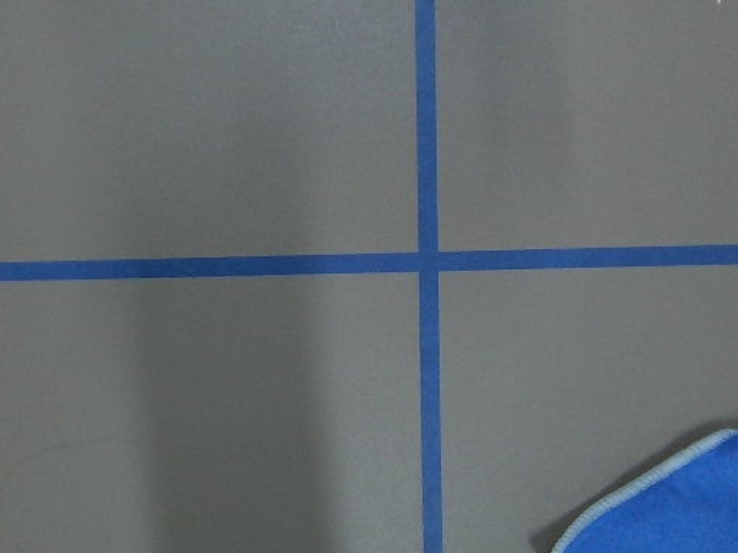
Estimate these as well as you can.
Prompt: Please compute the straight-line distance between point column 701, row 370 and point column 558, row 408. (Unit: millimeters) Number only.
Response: 74

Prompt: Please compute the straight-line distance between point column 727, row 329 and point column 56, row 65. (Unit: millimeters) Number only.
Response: 367

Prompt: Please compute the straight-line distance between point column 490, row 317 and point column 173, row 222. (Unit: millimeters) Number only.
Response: 170

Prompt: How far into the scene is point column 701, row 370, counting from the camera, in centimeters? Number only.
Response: 33.8

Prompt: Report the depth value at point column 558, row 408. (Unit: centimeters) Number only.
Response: 34.1

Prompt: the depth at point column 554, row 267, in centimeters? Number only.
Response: 33.8

